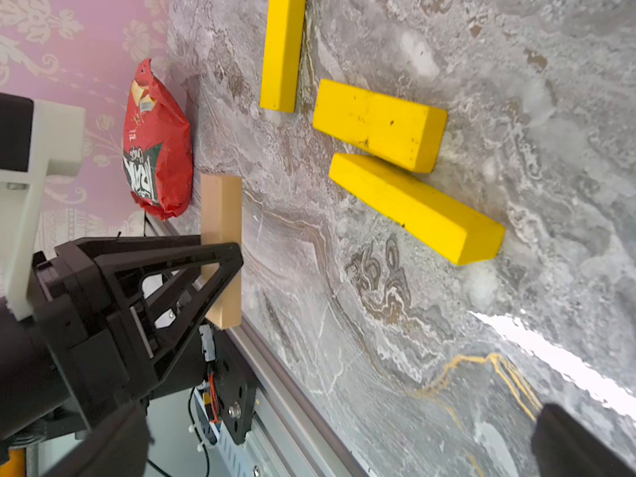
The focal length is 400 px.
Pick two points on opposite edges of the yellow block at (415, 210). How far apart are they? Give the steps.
Physical size ≈ 9.3 cm
Edges: (331, 164), (496, 254)
Apparent size = √((496 - 331)² + (254 - 164)²) = 188 px
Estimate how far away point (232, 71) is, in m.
0.388
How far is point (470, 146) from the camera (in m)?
0.186
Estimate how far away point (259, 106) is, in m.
0.346
